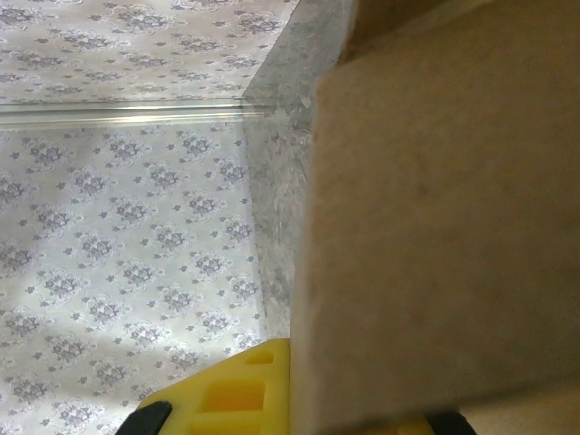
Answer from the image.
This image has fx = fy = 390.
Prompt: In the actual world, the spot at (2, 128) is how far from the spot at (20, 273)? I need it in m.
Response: approx. 0.248 m

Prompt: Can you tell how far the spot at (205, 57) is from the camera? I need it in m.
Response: approx. 0.532 m

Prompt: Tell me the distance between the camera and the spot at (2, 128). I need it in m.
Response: approx. 0.653 m

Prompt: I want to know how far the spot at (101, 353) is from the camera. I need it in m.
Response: approx. 0.701 m

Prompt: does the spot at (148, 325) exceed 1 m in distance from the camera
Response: no

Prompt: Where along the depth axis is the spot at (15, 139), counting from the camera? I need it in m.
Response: approx. 0.660 m

